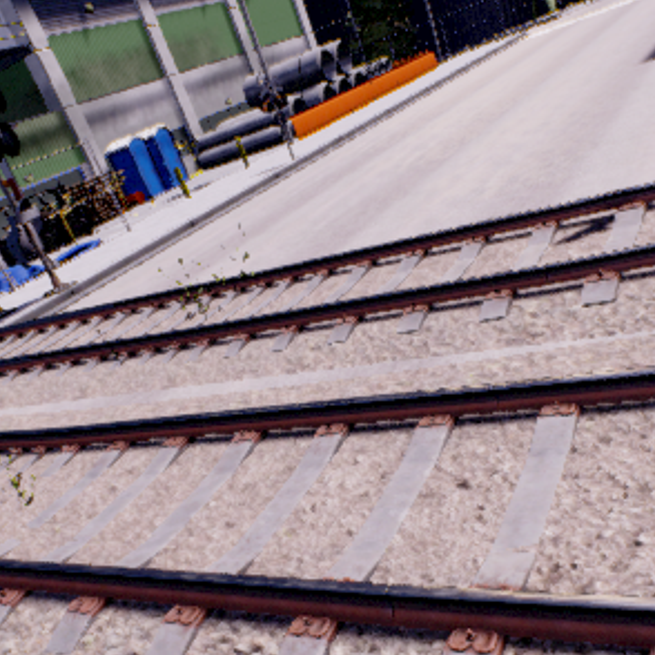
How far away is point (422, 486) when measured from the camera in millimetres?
4673

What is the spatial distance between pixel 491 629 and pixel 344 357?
4.66m

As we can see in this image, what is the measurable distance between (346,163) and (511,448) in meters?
19.5

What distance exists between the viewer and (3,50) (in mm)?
33793

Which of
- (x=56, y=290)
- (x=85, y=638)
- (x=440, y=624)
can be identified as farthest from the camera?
(x=56, y=290)

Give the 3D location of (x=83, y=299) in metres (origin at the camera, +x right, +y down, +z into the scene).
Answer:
(-5.81, -0.55, 17.50)

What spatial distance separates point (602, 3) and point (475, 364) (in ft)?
189

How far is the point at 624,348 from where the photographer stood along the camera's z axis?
5.60 m

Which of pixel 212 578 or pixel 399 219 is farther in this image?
pixel 399 219

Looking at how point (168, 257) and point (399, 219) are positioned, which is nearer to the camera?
point (399, 219)

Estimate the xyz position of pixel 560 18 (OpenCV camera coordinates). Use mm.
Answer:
(17475, -22476, 57156)

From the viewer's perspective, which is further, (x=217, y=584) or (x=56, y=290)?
(x=56, y=290)

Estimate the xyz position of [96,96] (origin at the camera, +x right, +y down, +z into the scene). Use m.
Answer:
(-11.31, -11.00, 37.70)

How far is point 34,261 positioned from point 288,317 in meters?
23.7

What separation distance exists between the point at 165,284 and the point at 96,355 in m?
4.85

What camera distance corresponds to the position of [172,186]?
38.3 meters

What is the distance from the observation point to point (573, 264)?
22.6ft

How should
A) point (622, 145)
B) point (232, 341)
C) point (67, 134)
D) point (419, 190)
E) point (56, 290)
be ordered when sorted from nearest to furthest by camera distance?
point (232, 341), point (622, 145), point (419, 190), point (56, 290), point (67, 134)

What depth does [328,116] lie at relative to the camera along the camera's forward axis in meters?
37.7

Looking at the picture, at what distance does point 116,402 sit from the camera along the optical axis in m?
9.15

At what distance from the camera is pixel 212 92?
45177mm

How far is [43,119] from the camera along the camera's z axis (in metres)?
34.9

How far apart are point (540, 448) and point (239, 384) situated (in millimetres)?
4309
